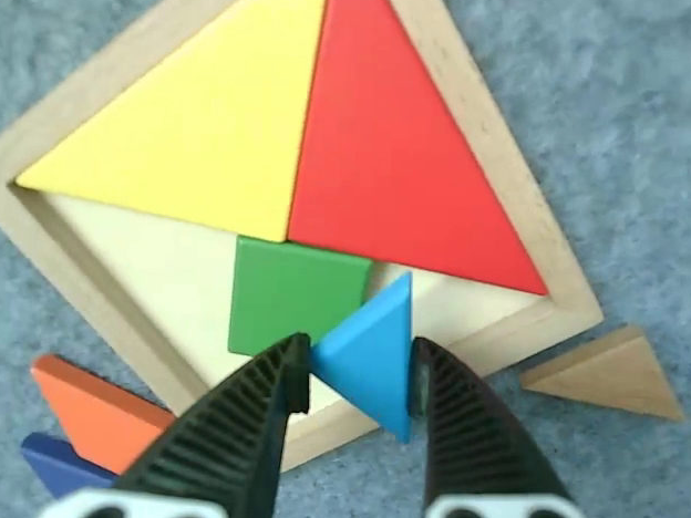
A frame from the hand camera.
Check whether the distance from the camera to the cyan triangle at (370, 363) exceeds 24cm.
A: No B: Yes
A

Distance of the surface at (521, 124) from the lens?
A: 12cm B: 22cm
A

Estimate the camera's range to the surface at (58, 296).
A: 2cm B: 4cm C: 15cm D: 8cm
C

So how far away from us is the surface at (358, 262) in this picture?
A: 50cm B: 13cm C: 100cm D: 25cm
B

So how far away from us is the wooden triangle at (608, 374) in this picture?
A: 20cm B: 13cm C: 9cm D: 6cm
B

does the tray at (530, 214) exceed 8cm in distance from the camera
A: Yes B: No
A

